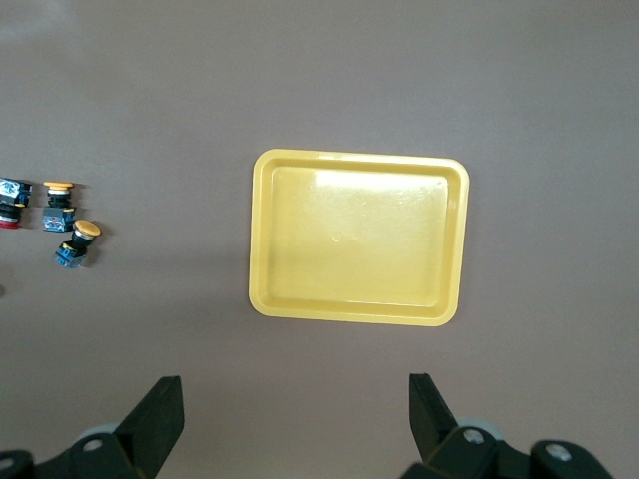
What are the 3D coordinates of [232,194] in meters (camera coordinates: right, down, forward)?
(-0.146, -0.077, 0.629)

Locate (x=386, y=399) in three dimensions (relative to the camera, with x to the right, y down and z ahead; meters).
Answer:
(0.111, 0.271, 0.657)

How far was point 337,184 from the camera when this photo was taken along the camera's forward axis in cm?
62.3

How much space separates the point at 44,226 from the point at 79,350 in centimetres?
22.2

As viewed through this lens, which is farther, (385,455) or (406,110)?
(385,455)

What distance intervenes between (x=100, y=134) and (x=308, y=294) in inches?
16.91

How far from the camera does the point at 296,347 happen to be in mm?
653

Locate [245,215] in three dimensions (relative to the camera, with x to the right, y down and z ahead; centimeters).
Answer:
(-12.5, -4.3, 63.2)

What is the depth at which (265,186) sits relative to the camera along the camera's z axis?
24.06 inches

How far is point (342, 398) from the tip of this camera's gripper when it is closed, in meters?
0.54

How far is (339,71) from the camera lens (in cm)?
60.3

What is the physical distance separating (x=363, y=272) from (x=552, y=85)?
41.6cm

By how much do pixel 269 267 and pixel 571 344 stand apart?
519 mm

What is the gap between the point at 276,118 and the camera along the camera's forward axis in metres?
0.61

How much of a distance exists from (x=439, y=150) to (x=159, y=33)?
481 millimetres

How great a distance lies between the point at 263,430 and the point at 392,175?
1.607ft

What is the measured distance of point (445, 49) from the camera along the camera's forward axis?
0.59 meters

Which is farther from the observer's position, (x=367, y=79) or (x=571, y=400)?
(x=571, y=400)

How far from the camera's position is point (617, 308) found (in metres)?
0.63

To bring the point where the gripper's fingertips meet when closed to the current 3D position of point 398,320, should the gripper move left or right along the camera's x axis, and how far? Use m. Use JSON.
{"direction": "right", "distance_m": 0.134}

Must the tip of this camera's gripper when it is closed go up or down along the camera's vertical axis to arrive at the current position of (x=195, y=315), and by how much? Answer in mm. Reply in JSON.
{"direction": "down", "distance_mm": 67}

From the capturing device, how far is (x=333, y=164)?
0.61 m

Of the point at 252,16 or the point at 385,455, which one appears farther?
the point at 385,455

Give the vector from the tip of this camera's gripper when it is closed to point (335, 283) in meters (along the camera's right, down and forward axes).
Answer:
(0.034, 0.011, 0.476)

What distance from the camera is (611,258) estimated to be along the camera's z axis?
62.1 centimetres
